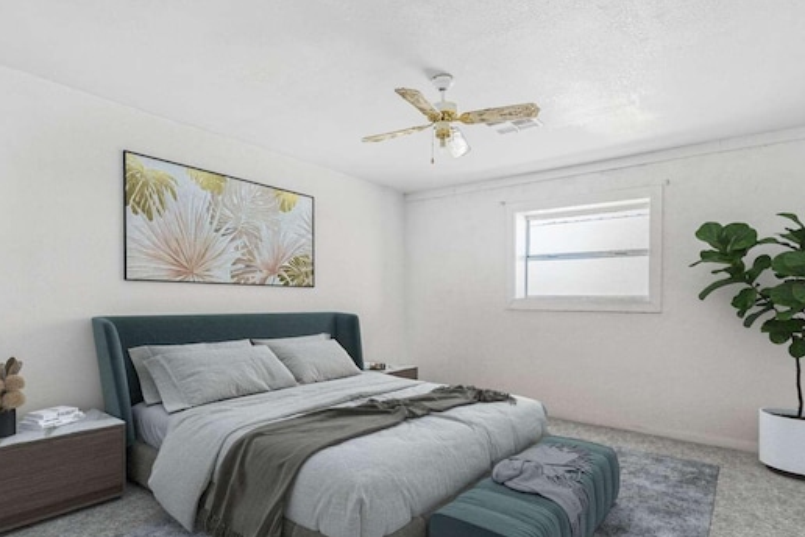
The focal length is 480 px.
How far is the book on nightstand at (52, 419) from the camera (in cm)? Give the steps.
Edge pixels: (19, 424), (84, 412)
True size ≈ 38.5 cm
Size in the image = √((84 - 19)² + (424 - 412)²) = 66 px
Depth = focal length × true size / size in the image = 480 × 38.5 / 66 = 280.0 cm
